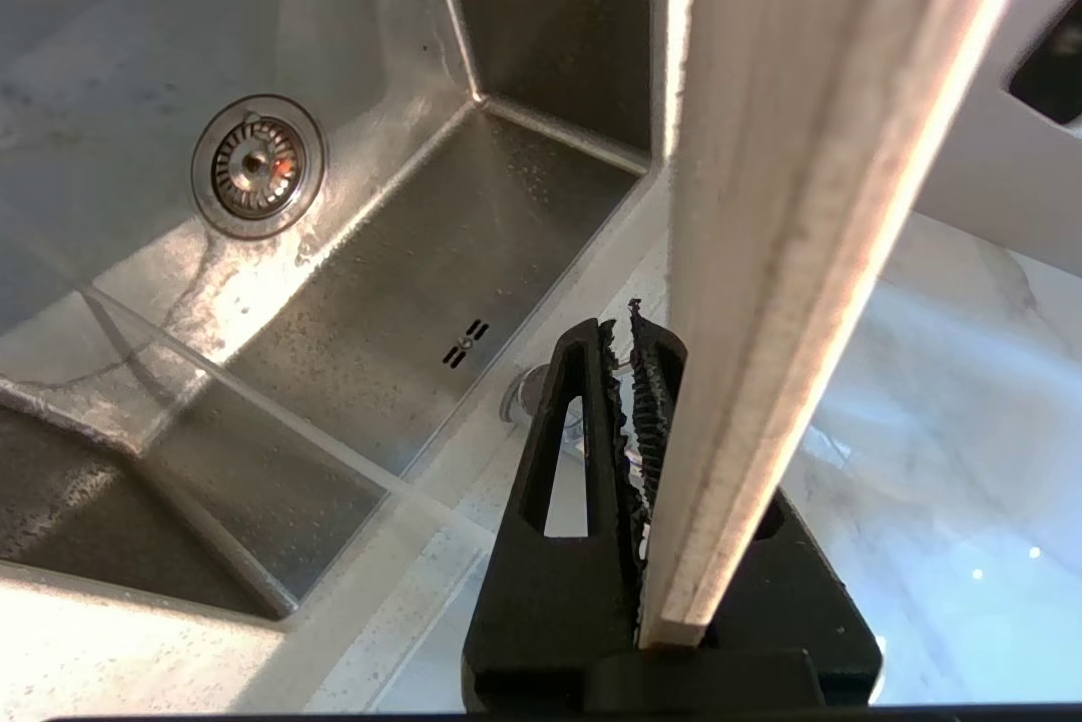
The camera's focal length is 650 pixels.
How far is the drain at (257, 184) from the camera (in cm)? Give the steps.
Physical size ~ 11.2 cm
Opposite edges: (257, 95), (257, 238)
Apparent size = 238 - 95 = 143 px
Depth = focal length * physical size / apparent size = 650 * 11.2 / 143 = 50.9 cm
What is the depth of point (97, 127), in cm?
40.2
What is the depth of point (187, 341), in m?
0.525
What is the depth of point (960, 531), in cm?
54.1
